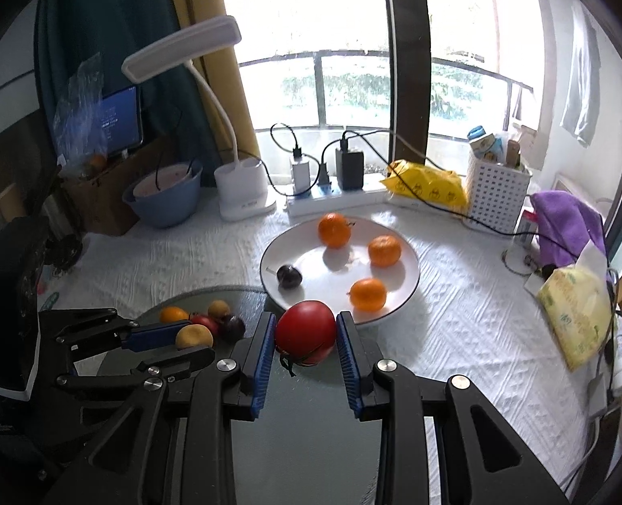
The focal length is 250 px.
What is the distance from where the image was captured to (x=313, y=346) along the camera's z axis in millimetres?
107

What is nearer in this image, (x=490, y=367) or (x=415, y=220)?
(x=490, y=367)

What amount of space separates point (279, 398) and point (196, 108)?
1.576 ft

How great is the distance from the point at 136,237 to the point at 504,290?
1.977ft

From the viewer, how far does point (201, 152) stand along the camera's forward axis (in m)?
0.455

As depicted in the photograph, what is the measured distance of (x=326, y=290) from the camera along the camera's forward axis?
270 millimetres

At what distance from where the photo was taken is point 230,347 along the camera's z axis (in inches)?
8.85

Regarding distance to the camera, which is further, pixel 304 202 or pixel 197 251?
pixel 304 202

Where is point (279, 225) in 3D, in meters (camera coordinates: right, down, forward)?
(-0.049, -0.043, 0.387)

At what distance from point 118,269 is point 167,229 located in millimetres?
121

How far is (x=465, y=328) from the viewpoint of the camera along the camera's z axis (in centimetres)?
21.6

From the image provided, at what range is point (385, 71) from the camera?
424mm

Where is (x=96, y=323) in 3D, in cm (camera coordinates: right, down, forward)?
(-15.9, 5.3, 12.8)

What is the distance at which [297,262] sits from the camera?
12.11 inches

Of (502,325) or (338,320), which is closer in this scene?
(338,320)

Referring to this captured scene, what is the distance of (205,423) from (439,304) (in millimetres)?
259

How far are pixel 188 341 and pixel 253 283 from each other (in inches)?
5.92

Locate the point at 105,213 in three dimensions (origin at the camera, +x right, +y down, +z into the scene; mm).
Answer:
(-404, -77, 359)

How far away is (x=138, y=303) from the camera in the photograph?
0.895 ft

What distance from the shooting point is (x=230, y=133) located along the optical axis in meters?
0.366

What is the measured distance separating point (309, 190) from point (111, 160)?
46.0cm

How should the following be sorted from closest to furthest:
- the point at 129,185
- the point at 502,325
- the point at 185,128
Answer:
the point at 502,325 → the point at 129,185 → the point at 185,128

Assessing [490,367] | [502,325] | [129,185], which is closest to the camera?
[490,367]
